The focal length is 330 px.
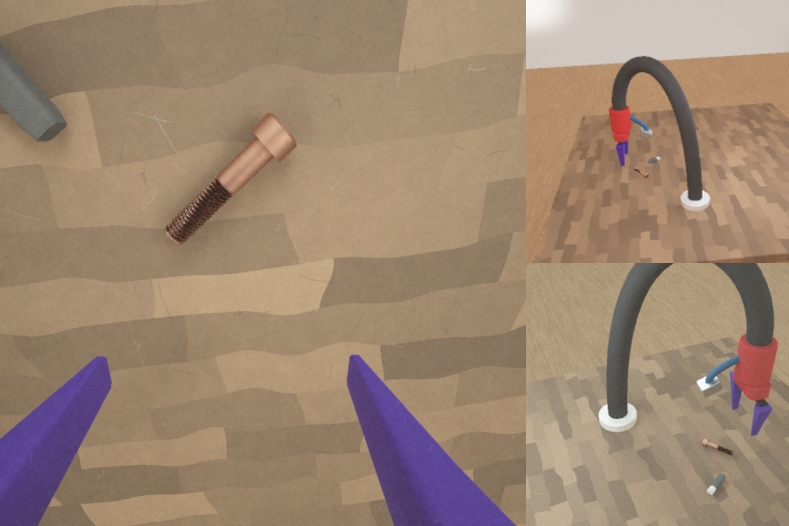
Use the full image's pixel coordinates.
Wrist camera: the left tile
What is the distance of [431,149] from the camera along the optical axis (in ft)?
0.51

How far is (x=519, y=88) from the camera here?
14.5 cm

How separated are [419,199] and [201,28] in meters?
0.12

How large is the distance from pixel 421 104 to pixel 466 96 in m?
0.02

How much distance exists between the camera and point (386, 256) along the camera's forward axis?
0.17m

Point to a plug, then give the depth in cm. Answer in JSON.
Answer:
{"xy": [27, 101], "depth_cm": 13.1}

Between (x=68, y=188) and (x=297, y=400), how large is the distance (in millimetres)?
178

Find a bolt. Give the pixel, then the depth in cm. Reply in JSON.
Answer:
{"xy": [234, 176], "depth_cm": 14.2}

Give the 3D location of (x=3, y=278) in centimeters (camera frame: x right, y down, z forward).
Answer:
(-13.8, 0.8, 17.4)

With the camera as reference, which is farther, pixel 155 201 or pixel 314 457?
pixel 314 457

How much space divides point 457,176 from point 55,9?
0.19 metres

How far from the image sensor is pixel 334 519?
25.6cm

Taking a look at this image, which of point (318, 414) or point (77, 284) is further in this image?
point (318, 414)

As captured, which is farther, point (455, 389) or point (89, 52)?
point (455, 389)

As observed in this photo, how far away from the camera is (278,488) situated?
0.793 feet

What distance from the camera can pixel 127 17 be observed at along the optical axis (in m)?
0.13

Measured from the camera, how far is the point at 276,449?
226 mm

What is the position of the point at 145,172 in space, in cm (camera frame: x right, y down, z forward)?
(-5.6, -4.3, 15.5)

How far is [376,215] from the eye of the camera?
0.17 meters
